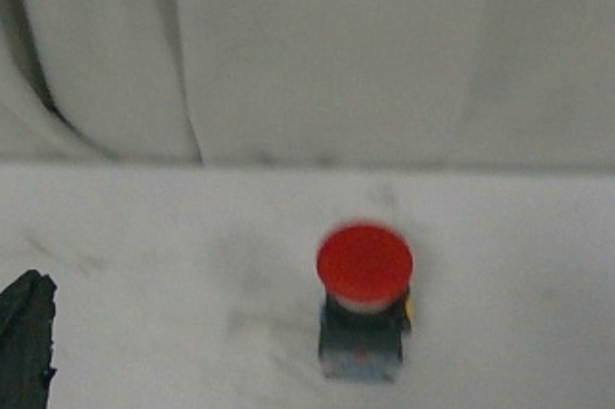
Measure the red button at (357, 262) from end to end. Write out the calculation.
True size ≈ 3.5 cm
Opposite edges: (320, 253), (409, 275)
Size in pixels = sqrt((409 - 320)^2 + (275 - 253)^2) = 92 px
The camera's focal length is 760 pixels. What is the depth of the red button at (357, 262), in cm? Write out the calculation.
Distance = focal length * true size / size in pixels = 760 * 3.5 / 92 = 28.9 cm
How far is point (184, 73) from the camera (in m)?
0.358
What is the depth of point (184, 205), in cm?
41.1
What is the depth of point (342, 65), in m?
0.349
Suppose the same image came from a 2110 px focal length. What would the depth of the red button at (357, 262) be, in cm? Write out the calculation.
Distance = focal length * true size / size in pixels = 2110 * 3.5 / 92 = 80.3 cm
